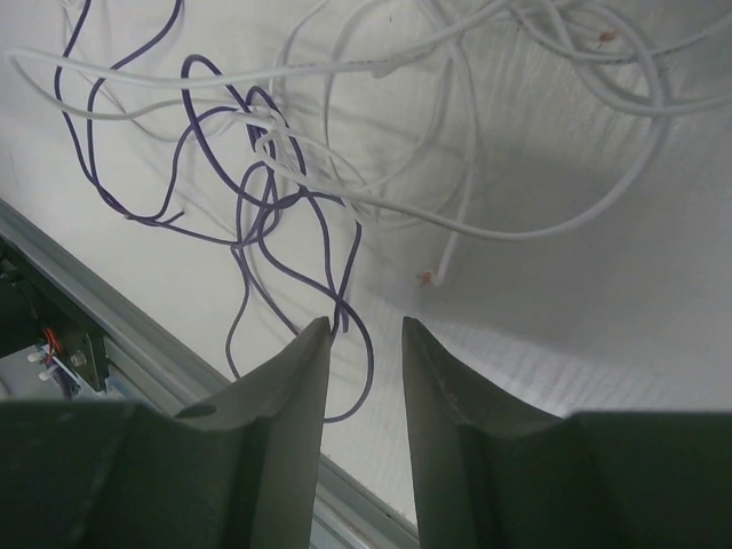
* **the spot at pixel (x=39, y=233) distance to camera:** 35 centimetres
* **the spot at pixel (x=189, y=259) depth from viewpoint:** 23 centimetres
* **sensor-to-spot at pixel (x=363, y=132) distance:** 14 centimetres
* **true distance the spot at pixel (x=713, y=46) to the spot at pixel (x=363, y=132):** 9 centimetres
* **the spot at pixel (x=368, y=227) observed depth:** 16 centimetres
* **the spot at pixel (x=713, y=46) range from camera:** 9 centimetres
